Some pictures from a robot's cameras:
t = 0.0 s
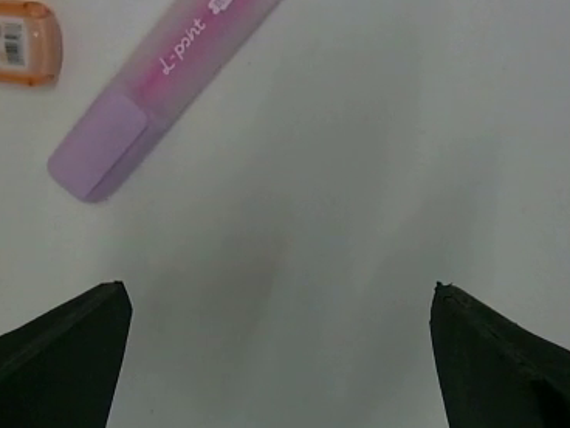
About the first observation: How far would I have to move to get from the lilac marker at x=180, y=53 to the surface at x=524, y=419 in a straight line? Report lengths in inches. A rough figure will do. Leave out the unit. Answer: 6
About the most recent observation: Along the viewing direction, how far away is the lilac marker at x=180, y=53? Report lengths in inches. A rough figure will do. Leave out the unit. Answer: 8
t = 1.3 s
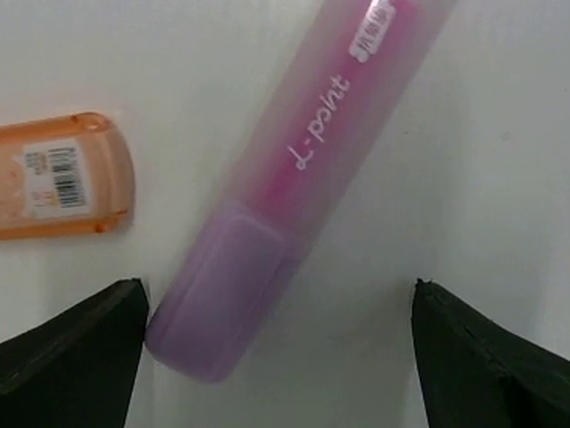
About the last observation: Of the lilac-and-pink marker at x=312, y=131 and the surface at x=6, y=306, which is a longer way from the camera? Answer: surface at x=6, y=306
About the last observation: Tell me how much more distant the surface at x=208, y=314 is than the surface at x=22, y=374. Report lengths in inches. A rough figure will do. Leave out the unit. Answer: 2
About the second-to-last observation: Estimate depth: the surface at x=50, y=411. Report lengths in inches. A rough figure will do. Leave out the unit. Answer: 4
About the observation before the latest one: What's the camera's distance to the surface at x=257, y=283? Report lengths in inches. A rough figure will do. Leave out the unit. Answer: 9
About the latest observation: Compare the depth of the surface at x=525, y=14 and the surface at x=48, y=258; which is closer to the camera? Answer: surface at x=525, y=14
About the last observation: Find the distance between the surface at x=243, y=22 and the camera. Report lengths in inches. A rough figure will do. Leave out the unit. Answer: 5
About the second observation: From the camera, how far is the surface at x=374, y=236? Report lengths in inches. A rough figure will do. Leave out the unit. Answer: 6
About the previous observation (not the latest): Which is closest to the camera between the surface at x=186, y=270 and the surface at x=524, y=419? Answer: surface at x=524, y=419
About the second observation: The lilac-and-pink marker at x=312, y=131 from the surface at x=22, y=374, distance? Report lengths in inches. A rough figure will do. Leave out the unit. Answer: 3
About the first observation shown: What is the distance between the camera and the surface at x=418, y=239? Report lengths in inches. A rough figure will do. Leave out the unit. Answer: 9
